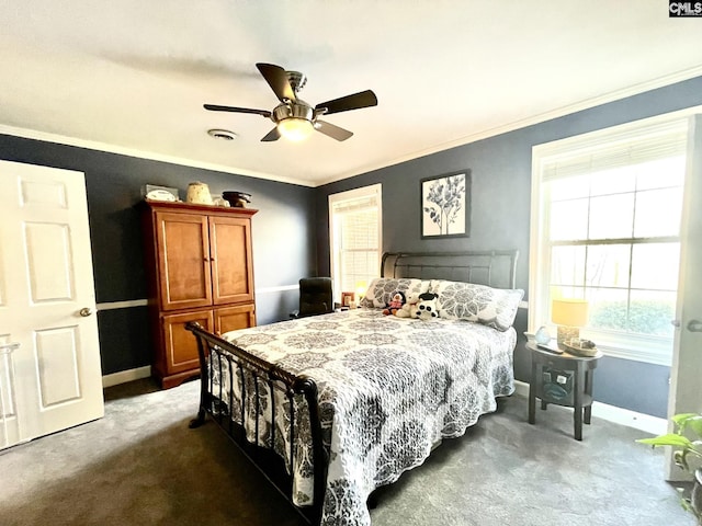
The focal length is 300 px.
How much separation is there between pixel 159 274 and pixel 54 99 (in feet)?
5.21

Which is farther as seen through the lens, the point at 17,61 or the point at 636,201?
the point at 636,201

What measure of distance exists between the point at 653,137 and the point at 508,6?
167 centimetres

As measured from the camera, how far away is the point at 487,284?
10.0 feet

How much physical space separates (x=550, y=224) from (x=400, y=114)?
5.46 ft

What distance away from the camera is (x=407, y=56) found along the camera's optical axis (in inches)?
70.8

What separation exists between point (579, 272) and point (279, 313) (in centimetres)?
375

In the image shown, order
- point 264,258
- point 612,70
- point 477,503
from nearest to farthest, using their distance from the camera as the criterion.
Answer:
1. point 477,503
2. point 612,70
3. point 264,258

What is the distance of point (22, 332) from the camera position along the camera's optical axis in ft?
7.32

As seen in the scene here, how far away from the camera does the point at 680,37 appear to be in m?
1.69

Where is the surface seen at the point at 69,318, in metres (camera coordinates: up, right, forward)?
(-0.45, -2.29, 2.42)

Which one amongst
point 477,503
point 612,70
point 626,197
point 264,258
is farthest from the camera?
point 264,258

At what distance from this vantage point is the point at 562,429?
7.41 feet

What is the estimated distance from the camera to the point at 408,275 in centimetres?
372

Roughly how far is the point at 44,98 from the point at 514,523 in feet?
13.2

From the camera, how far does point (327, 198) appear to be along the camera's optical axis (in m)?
4.79

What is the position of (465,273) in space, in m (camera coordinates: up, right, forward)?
(-0.11, 1.24, 3.22)

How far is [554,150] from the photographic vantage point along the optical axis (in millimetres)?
2580

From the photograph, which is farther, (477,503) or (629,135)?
(629,135)

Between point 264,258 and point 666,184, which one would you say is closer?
point 666,184

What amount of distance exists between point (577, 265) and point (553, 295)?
1.07 feet

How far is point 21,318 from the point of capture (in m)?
2.23

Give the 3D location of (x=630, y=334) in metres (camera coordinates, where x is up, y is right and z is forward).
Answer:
(-0.56, 2.19, 2.34)
